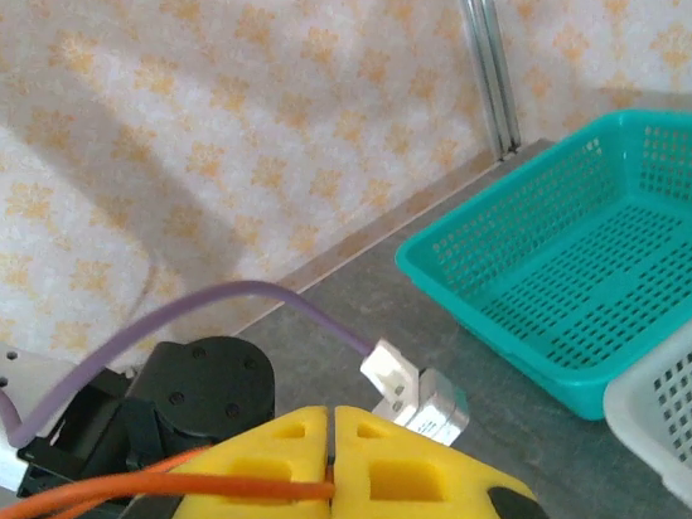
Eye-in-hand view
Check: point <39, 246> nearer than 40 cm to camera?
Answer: no
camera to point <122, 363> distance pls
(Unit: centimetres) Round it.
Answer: That's 73 cm.
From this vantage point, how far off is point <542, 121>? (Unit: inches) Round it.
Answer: That's 31 in.
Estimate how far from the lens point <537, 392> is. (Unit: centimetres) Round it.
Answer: It's about 46 cm away.
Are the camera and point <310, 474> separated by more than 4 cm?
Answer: yes
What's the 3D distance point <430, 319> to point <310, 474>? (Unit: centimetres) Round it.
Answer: ~53 cm
